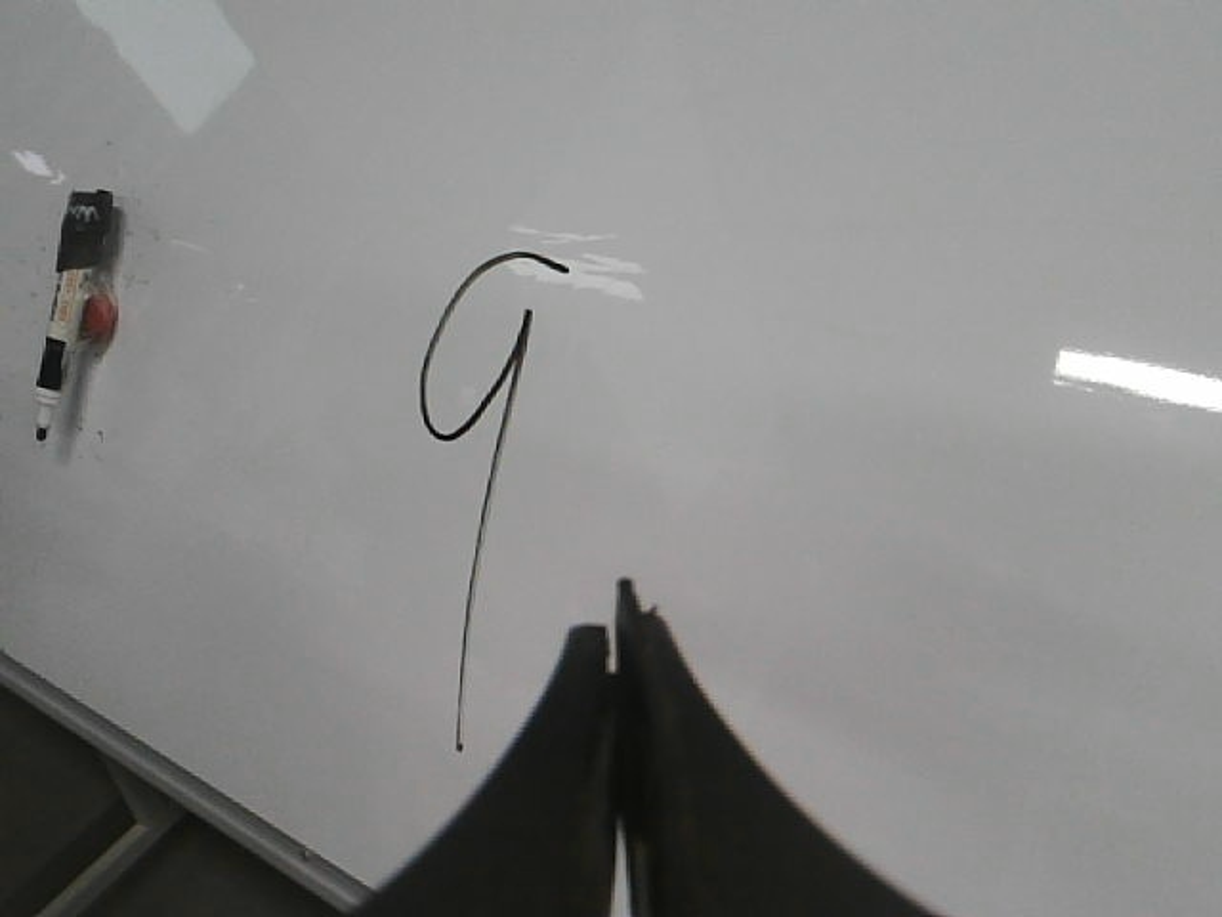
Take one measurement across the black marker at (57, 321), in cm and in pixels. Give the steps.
True size ≈ 12.1 cm
Opposite edges: (36, 397), (96, 192)
Size in pixels = √((96 − 36)² + (397 − 192)²) = 214 px
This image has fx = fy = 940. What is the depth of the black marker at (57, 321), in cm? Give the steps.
Depth = focal length × true size / size in pixels = 940 × 12.1 / 214 = 53.1 cm
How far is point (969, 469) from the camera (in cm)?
32.0
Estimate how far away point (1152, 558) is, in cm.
29.3
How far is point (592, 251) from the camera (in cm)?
39.3
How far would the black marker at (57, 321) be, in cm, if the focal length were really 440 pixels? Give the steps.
Depth = focal length × true size / size in pixels = 440 × 12.1 / 214 = 24.9 cm
